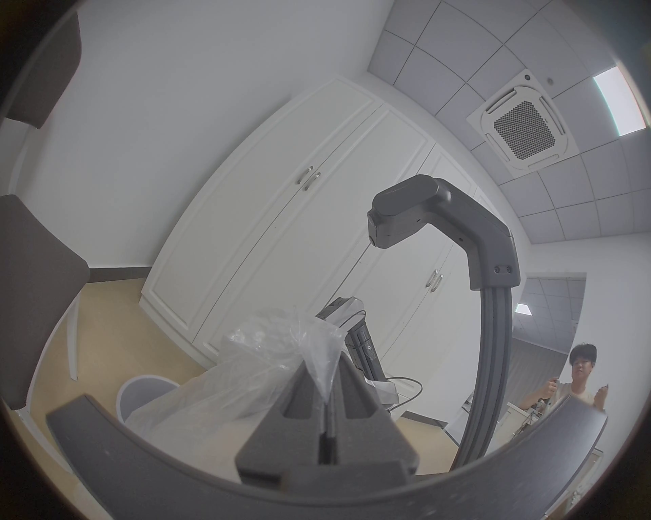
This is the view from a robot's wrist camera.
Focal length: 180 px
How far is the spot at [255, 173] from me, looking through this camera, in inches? 28.6 in
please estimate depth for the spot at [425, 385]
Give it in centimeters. 77.9 cm
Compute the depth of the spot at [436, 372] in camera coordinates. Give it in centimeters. 82.6 cm
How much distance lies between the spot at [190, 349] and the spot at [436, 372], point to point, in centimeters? 136.8 cm
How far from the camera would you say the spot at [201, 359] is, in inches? 27.0 in
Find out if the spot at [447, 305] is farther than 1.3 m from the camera no
